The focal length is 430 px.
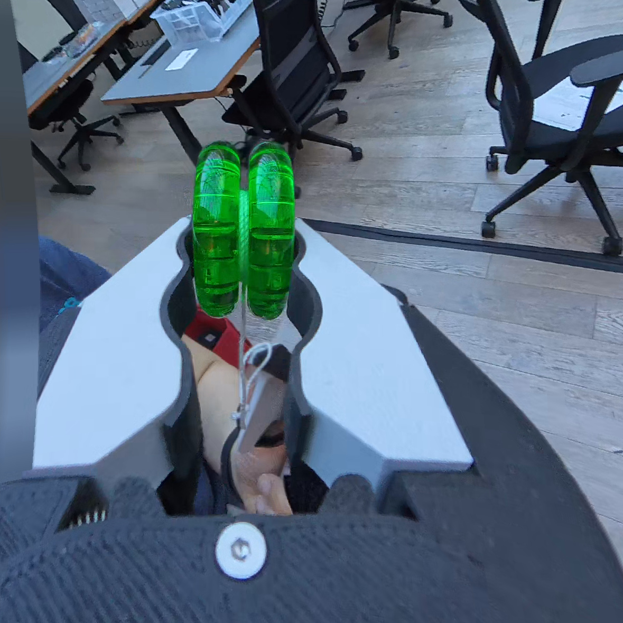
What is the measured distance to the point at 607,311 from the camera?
153.0 centimetres

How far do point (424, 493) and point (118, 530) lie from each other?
41mm

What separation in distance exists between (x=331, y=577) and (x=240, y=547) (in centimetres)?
1.1

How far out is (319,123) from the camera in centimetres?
256.0

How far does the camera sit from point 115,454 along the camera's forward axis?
0.211ft

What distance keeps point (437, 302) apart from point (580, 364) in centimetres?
45.8

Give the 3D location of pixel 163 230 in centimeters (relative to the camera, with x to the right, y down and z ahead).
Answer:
(-93.5, -51.4, 248.8)

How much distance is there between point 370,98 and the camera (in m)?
2.540

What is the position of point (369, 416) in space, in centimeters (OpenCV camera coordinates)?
(0.8, 1.6, 7.5)

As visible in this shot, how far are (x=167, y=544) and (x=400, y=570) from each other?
0.027m

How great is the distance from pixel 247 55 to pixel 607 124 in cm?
124.1

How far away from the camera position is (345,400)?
0.253ft

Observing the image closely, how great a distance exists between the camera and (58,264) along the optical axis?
46.9 cm

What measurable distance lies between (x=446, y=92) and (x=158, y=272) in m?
2.671

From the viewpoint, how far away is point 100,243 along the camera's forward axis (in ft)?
8.616

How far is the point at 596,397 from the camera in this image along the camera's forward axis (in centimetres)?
142.1

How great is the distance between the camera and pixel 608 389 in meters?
1.421

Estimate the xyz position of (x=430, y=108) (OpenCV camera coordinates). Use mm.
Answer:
(627, -1129, 2313)
